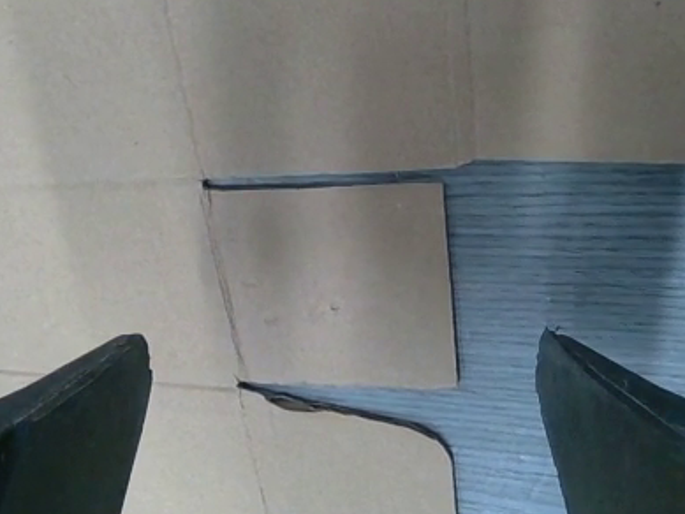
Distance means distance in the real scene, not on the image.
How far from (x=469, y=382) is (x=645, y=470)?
0.076 metres

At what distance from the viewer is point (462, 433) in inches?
7.00

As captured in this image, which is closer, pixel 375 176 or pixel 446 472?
pixel 375 176

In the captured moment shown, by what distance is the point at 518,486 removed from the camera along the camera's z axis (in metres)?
0.180

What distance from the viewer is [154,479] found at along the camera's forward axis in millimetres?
223

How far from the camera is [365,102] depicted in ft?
0.489

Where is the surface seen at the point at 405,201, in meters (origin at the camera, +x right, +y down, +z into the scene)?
(0.014, -0.012, 0.156)

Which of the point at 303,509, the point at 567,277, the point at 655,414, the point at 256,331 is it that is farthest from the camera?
the point at 303,509

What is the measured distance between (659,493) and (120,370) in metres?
0.095

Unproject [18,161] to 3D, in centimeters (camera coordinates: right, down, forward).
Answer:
(-8.7, -2.6, 18.5)

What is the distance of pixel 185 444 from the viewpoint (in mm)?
211

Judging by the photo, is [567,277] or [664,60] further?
[567,277]

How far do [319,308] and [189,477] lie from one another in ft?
0.270

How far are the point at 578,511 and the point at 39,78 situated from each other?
156 mm

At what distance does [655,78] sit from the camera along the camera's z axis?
0.426ft

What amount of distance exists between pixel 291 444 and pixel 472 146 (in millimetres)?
102

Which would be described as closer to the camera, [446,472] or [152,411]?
[446,472]

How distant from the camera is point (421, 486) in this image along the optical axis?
18.9cm

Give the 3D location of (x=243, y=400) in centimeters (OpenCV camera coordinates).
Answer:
(-2.8, 4.1, 19.6)

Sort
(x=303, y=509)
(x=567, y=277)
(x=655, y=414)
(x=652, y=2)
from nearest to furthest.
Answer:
(x=655, y=414)
(x=652, y=2)
(x=567, y=277)
(x=303, y=509)

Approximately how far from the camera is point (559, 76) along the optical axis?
13.5 centimetres

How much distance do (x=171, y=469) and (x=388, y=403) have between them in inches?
3.16

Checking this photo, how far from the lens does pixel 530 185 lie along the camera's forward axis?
0.478 ft
